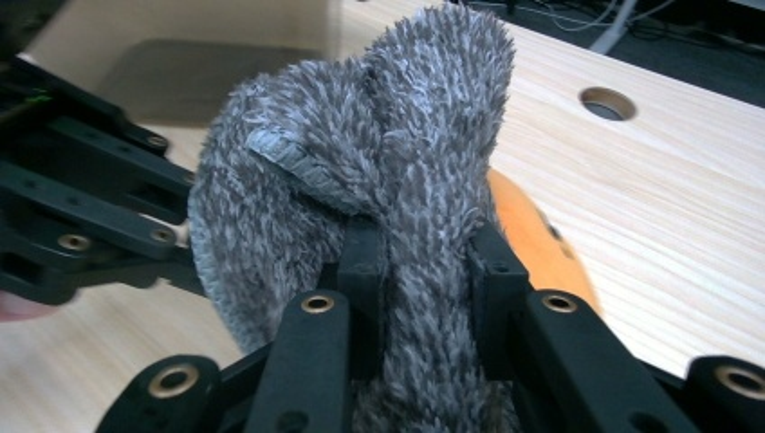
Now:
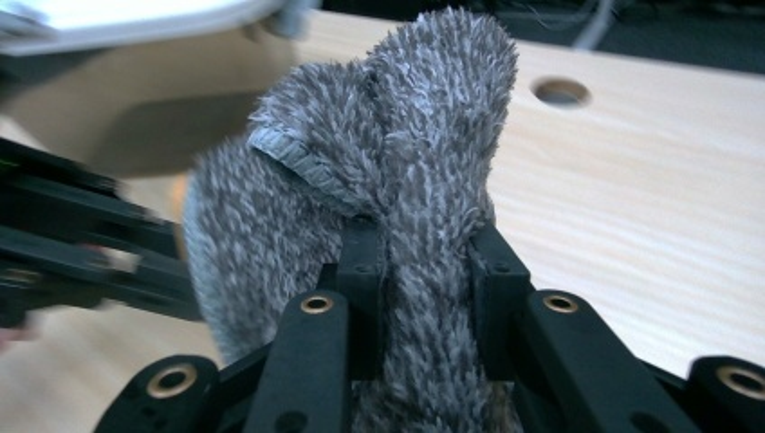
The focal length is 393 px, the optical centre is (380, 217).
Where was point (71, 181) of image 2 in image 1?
[114, 131]
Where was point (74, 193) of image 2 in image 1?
[122, 148]
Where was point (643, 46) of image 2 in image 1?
[650, 62]
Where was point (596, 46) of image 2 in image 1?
[607, 52]
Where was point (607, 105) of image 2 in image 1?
[650, 122]
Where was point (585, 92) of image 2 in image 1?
[631, 108]
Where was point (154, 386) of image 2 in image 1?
on the gripper
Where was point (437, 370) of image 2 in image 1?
moved
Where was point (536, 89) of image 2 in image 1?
[584, 99]
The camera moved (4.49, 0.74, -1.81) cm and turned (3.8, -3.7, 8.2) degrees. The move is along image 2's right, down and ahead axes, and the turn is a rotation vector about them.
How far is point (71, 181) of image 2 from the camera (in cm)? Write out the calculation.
Match in image 1: (114, 131)
Lens distortion: small
With the camera's turn undone = (114, 131) rotated by (-3.8, 3.7, -8.2) degrees = (144, 196)
Shift in x = 144 - 71 = 73 px
Pixels from centre = 144 - 380 = -236 px
Depth = (focal length × move right - pixels from centre × move ahead) / shift = (393 × 4.49 - (-236) × (-1.81)) / 73 = (1764.57 - 427.16) / 73 = 1337.41 / 73 = 18.3 cm
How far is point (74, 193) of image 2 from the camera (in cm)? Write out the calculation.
Match in image 1: (122, 148)
Lens distortion: small
With the camera's turn undone = (122, 148) rotated by (-3.8, 3.7, -8.2) degrees = (153, 211)
Shift in x = 153 - 74 = 79 px
Pixels from centre = 153 - 380 = -227 px
Depth = (focal length × move right - pixels from centre × move ahead) / shift = (393 × 4.49 - (-227) × (-1.81)) / 79 = (1764.57 - 410.87) / 79 = 1353.7 / 79 = 17.1 cm
